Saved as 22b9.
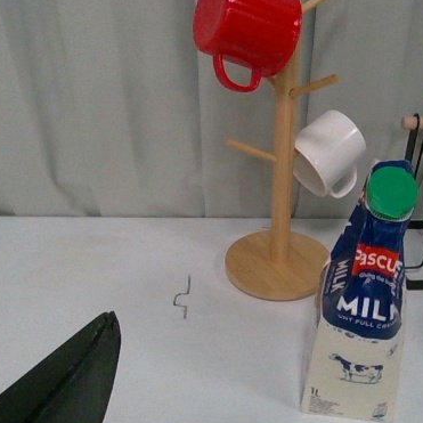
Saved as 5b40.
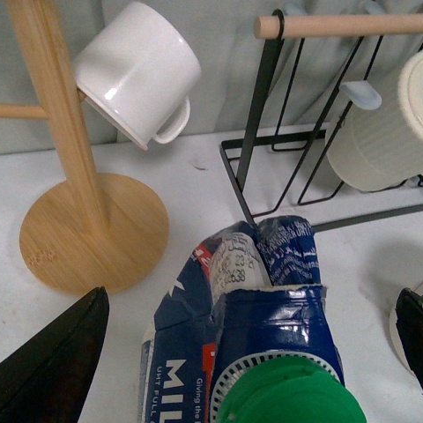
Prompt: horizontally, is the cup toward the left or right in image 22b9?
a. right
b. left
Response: a

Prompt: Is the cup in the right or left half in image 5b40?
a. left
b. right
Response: a

